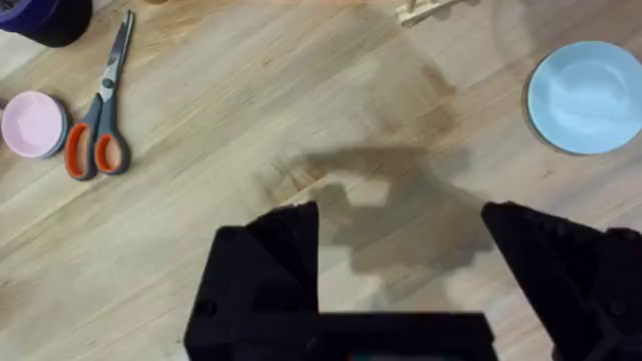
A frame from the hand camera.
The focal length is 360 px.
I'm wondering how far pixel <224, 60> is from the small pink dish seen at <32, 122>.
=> Approximately 247 mm
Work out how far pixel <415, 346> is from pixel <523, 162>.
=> Approximately 332 mm
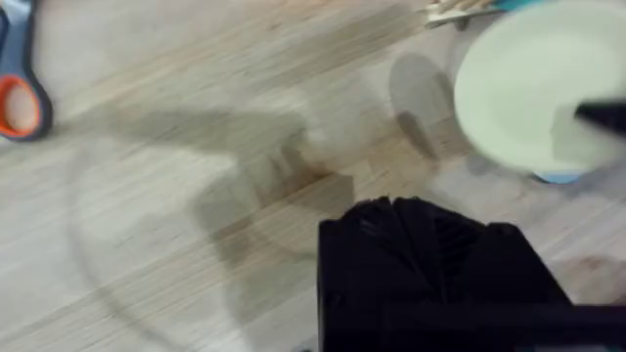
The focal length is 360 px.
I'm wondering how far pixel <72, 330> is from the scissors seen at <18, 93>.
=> Approximately 197 mm
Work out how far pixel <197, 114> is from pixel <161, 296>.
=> Approximately 164 mm
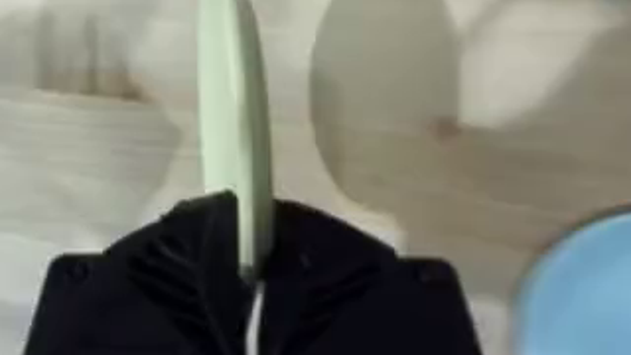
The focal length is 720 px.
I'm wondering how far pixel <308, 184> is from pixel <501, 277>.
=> Approximately 102 mm
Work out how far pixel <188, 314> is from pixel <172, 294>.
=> Approximately 7 mm
